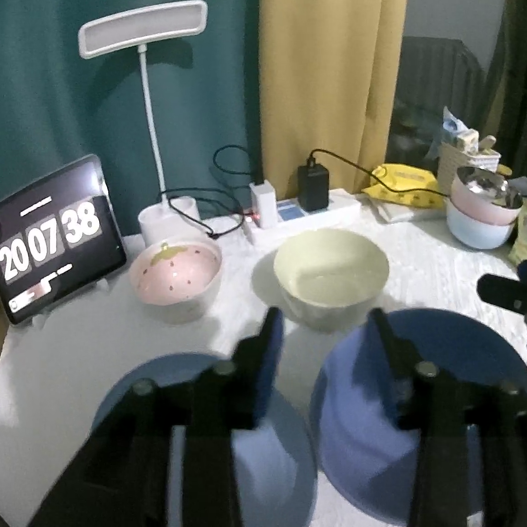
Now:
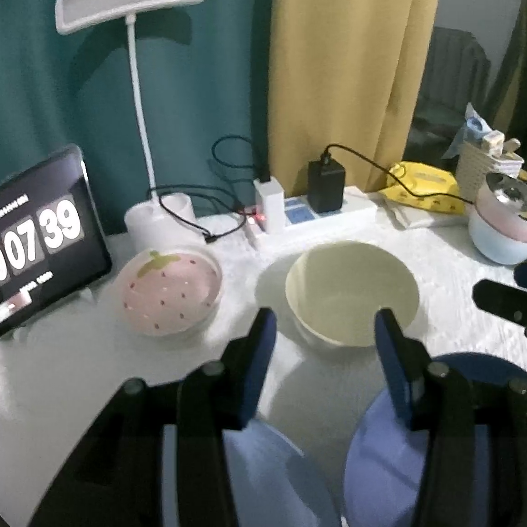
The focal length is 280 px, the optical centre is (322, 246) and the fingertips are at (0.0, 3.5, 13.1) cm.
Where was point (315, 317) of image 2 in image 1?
[304, 290]
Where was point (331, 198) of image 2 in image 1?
[317, 197]
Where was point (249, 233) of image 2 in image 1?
[247, 229]
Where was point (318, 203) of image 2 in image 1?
[306, 202]
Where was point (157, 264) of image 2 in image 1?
[166, 255]
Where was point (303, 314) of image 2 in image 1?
[293, 288]
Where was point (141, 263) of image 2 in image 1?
[152, 254]
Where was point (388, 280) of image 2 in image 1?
[369, 262]
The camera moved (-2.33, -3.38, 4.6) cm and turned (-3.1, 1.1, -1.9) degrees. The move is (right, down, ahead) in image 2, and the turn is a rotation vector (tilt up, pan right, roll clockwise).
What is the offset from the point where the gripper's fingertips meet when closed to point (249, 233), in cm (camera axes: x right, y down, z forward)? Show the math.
Same point in image 1: (247, 229)
Lens distortion: small
Without the rotation = (247, 229) rotated by (3.1, -1.1, 1.9) degrees = (242, 211)
Shift in y = 211 - 233 = -22 px
Pixels from centre = 211 - 246 = -35 px
Depth = (focal length · move down - pixels from centre · move ahead) / shift = (280 · (-3.38) - (-35) · 4.6) / (-22) = (-946.4 - (-161)) / (-22) = -785.4 / (-22) = 35.7 cm
Right of the camera ≈ -9.5 cm
Down from the camera ≈ -1.8 cm
Offset = (right, down, depth) - fingertips = (-9.5, -1.8, 35.7) - (0.0, 3.5, 13.1) = (-9.5, -5.3, 22.6) cm
Between the fingers? no
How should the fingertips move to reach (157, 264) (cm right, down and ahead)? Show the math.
Same point in image 1: (166, 255)
Lens distortion: too large to triangulate
Depth by eye ≈ 27.3 cm
Right of the camera ≈ -18.4 cm
Down from the camera ≈ 2.0 cm
Offset = (right, down, depth) - fingertips = (-18.4, 2.0, 27.3) - (0.0, 3.5, 13.1) = (-18.4, -1.5, 14.2) cm
Between the fingers? no
